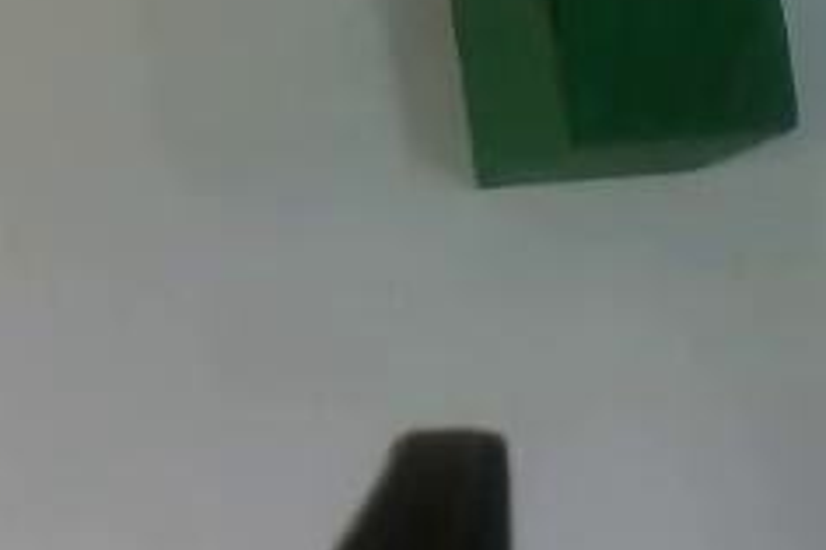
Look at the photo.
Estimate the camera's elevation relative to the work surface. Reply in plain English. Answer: It's 15.5 inches up.
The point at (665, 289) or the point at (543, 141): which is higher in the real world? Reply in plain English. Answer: It's the point at (543, 141).
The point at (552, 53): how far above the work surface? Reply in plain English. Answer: It's 1.8 inches up.
